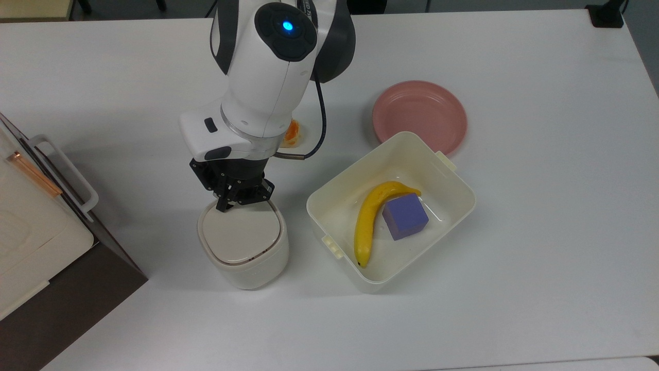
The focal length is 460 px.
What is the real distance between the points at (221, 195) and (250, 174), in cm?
10.5
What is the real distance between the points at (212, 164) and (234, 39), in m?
0.203
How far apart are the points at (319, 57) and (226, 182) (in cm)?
23.2
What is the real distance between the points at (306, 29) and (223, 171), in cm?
23.1
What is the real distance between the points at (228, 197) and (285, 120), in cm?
20.7
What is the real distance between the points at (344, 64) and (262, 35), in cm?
16.2
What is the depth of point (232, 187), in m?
0.672
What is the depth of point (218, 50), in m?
0.527
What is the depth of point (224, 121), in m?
0.548
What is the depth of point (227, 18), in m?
0.519
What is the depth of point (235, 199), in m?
0.710
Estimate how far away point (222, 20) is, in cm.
51.9
